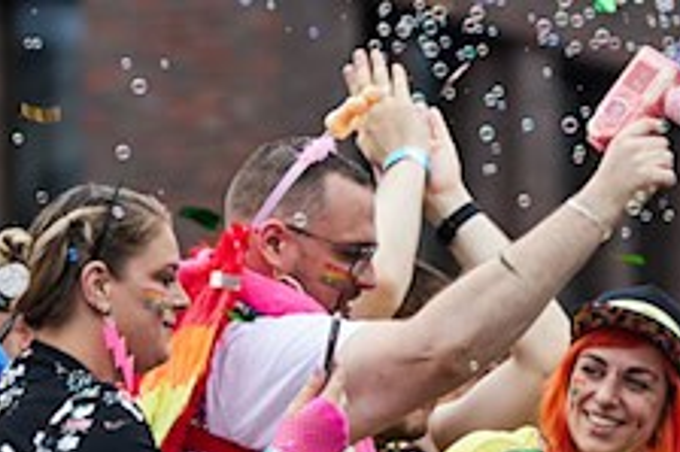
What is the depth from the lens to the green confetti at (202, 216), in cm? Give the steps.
Edges: (181, 206), (220, 225)
Actual size parallel to the image plane ≈ 8.7 cm
Apparent size = √((220 - 181)² + (225 - 206)²) = 43 px
Focal length ≈ 7250 px
Distance = focal length × actual size / apparent size = 7250 × 8.7 / 43 = 1466.9 cm
